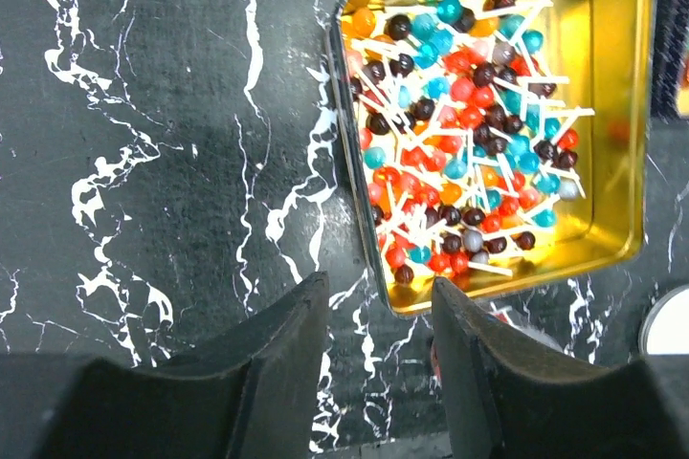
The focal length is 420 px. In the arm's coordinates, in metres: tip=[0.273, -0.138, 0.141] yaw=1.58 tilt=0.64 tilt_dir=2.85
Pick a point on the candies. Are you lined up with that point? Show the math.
Candies: at (455, 143)
Going straight down, the gripper lands at: (339, 209)
Gap right in the image ≈ 0.071 m
Gap up in the image ≈ 0.041 m
Image right, in the arm's axes = (cos(yaw), sin(yaw)) = (cos(1.58), sin(1.58)) = (-0.009, 1.000)
Image up, in the arm's axes = (-sin(yaw), cos(yaw)) = (-1.000, -0.009)
Move = gap right * image right + gap up * image up = 0.071 * (-0.009, 1.000) + 0.041 * (-1.000, -0.009) = (-0.042, 0.071) m
Target = tip + move = (0.273, -0.138) + (-0.042, 0.071) = (0.231, -0.067) m
Length of the move = sqrt((-0.042)^2 + 0.071^2) = 0.082 m
Lined up (within 0.02 m)? 0.082 >= 0.02, so no
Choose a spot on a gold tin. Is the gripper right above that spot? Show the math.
Gold tin: at (618, 143)
Going straight down, the gripper lands at: (339, 209)
Gap right in the image ≈ 0.171 m
Gap up in the image ≈ 0.042 m
Image right, in the arm's axes = (cos(yaw), sin(yaw)) = (cos(1.58), sin(1.58)) = (-0.009, 1.000)
Image up, in the arm's axes = (-sin(yaw), cos(yaw)) = (-1.000, -0.009)
Move = gap right * image right + gap up * image up = 0.171 * (-0.009, 1.000) + 0.042 * (-1.000, -0.009) = (-0.044, 0.171) m
Target = tip + move = (0.273, -0.138) + (-0.044, 0.171) = (0.229, 0.033) m
Length of the move = sqrt((-0.044)^2 + 0.171^2) = 0.177 m
Lined up (within 0.02 m)? 0.177 >= 0.02, so no
